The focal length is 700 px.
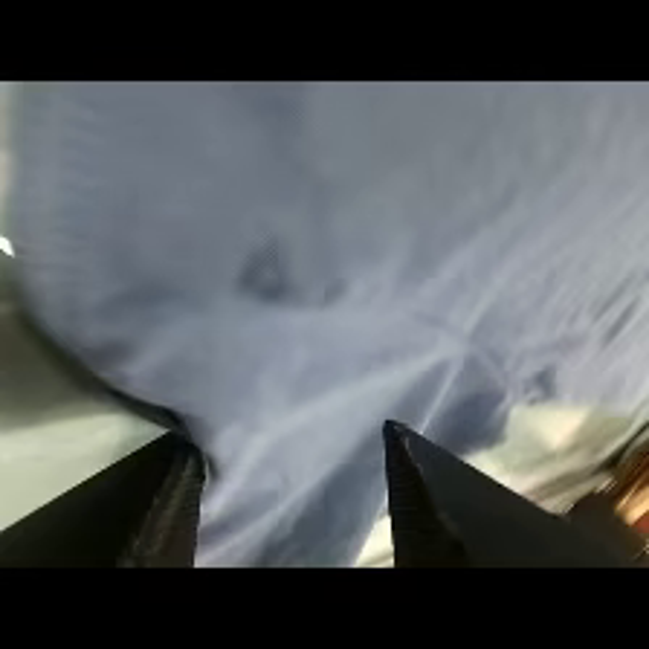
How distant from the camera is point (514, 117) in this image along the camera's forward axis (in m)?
0.161

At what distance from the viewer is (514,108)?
15.9 cm

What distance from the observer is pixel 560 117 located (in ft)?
0.566

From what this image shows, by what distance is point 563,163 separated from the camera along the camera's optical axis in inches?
7.46

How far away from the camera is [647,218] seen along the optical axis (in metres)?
0.249

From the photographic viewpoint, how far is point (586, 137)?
0.613ft

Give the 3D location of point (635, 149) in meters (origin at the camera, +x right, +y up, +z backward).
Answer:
(0.100, 0.056, -0.208)

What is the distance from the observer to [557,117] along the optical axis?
0.564ft

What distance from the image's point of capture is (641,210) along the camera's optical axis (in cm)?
24.1

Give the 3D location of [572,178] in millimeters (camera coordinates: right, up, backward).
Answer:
(77, 45, -198)

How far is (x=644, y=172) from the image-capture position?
0.223 metres
